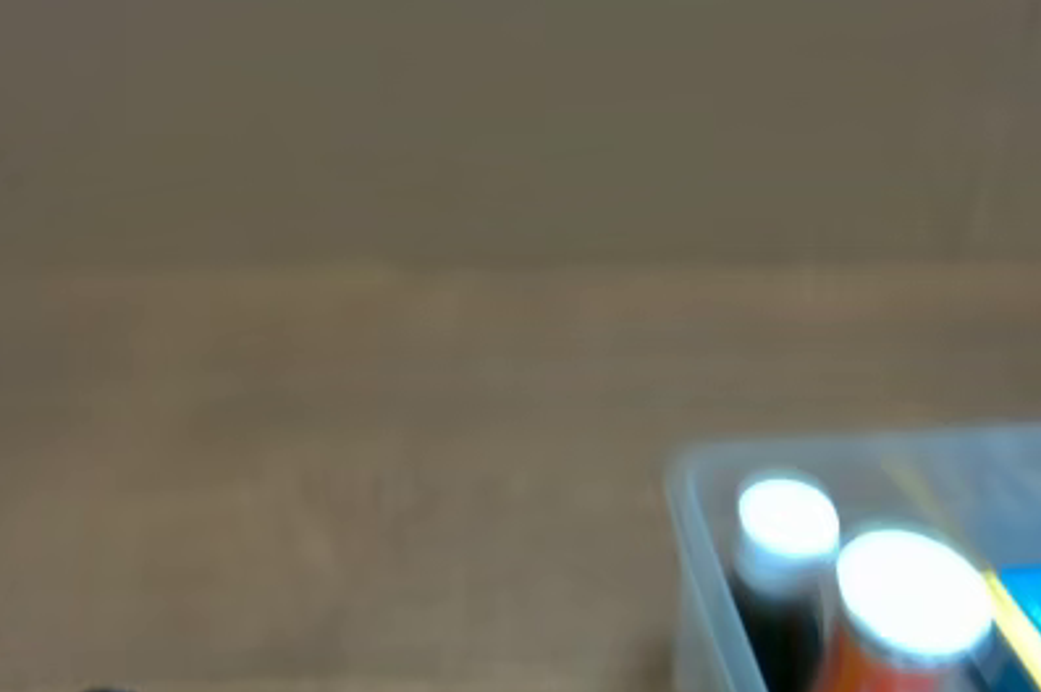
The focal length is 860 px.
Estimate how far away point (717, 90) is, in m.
0.575
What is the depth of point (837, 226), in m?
0.641
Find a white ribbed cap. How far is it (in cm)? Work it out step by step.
Location: (787, 515)
Endpoints: (786, 473), (786, 596)
Apparent size = 596 − 473 = 123 px
Physical size ≈ 3.7 cm
Distance from the camera = focal length × physical size / apparent size = 860 × 3.7 / 123 = 25.9 cm
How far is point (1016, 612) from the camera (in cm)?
32.4
